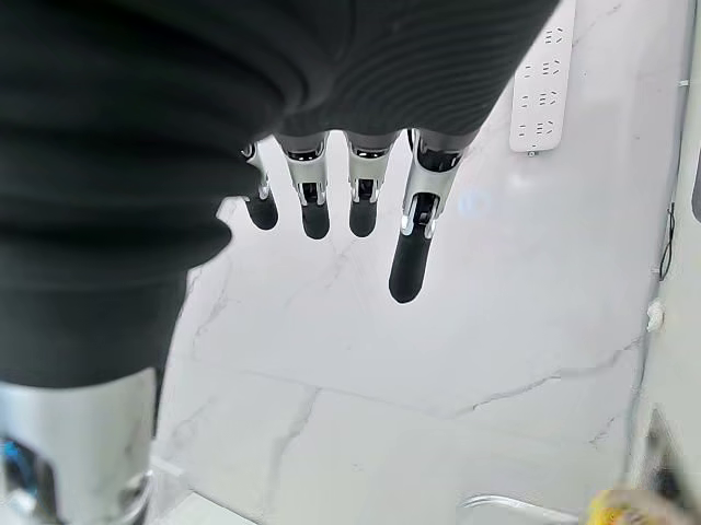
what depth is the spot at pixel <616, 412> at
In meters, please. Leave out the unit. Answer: 0.632
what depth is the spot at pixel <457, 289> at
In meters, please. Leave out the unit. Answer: 0.703
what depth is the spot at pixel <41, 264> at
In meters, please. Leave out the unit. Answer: 0.047
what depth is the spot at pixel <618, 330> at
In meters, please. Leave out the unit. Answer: 0.589
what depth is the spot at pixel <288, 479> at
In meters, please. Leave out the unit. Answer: 1.229
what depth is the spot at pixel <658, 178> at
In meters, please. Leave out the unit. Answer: 0.501
